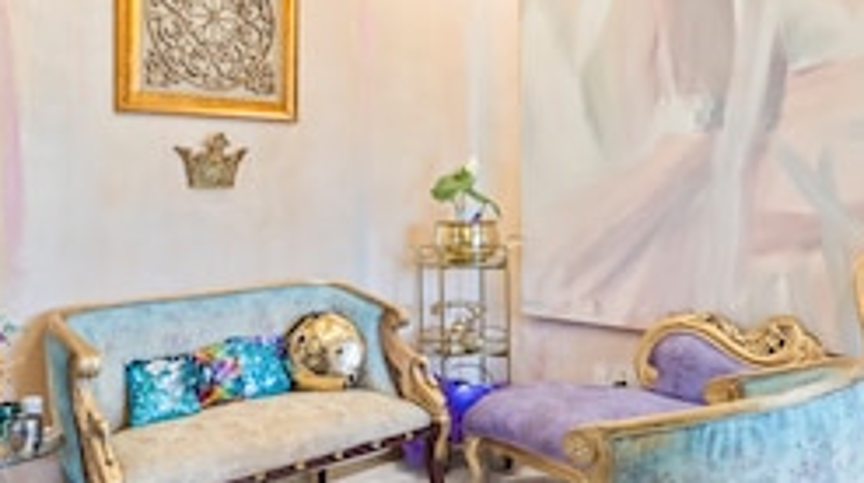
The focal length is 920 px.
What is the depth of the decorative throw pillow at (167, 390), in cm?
329.9
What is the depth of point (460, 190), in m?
4.375
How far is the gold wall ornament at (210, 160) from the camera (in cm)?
366.6
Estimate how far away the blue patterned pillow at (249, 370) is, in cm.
355.5
